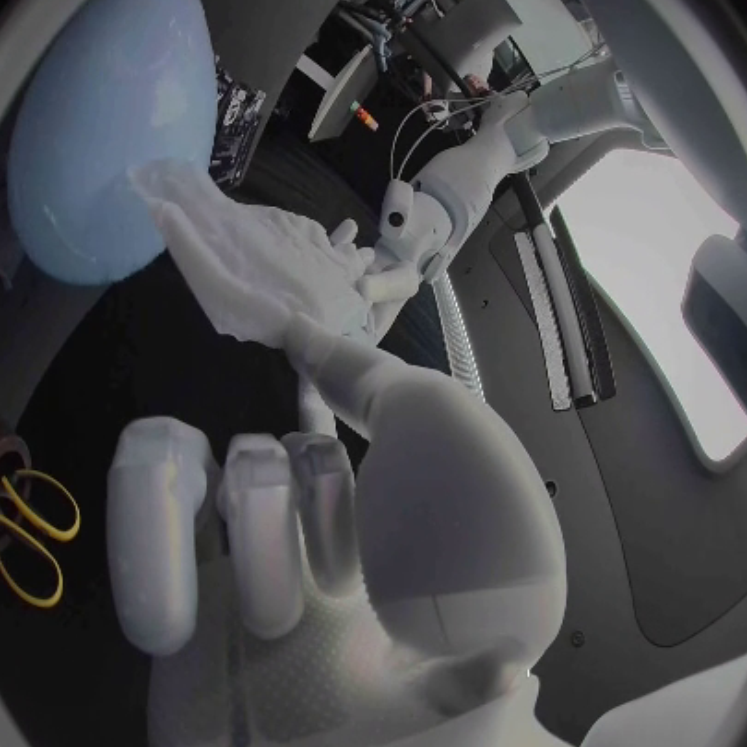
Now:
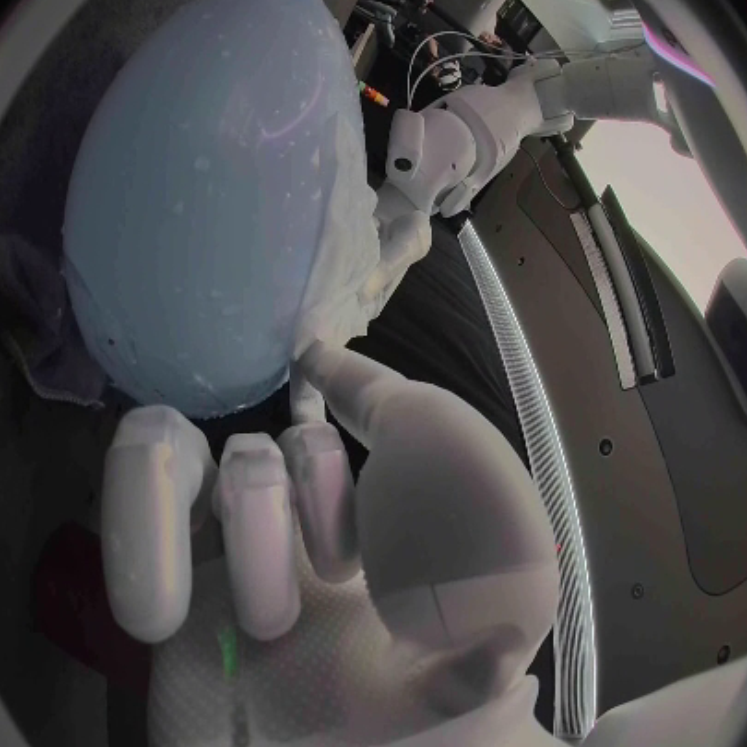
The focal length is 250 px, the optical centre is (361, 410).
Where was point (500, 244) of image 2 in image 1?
[467, 283]
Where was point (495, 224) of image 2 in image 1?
[465, 267]
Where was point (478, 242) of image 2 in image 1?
[449, 284]
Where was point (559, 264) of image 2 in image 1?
[521, 308]
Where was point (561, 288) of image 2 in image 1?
[520, 331]
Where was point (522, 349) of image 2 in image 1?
[475, 385]
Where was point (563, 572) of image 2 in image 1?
hidden
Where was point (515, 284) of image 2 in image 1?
[476, 323]
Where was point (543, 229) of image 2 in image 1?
[509, 274]
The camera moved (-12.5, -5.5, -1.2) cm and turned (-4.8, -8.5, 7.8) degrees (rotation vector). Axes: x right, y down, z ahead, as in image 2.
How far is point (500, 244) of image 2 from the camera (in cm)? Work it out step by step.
Match in image 1: (467, 283)
Lens distortion: too large to triangulate
Estimated depth: about 183.8 cm
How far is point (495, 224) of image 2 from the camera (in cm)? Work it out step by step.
Match in image 1: (465, 267)
Lens distortion: too large to triangulate
Estimated depth: about 192.5 cm
